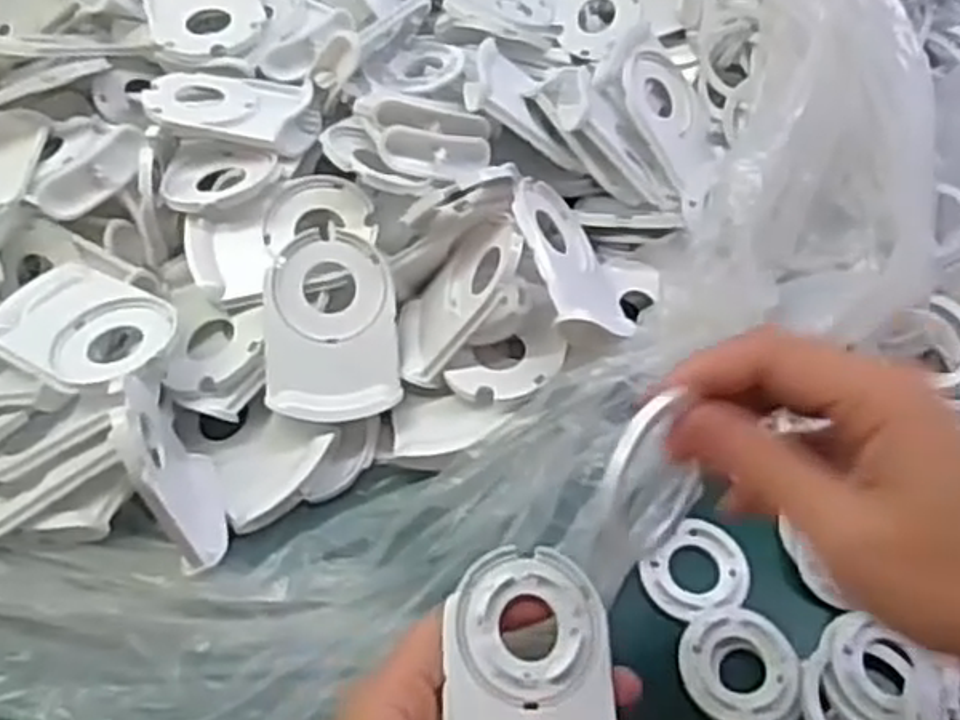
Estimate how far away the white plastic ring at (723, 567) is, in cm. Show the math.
Opposite edges: (661, 612), (735, 540)
Real span ≈ 4.3 cm
Span in pixels = √((735 - 661)² + (612 - 540)²) = 103 px
Focal length ≈ 1000 px
Distance from the camera = focal length × real span / span in pixels = 1000 × 4.3 / 103 = 41.7 cm
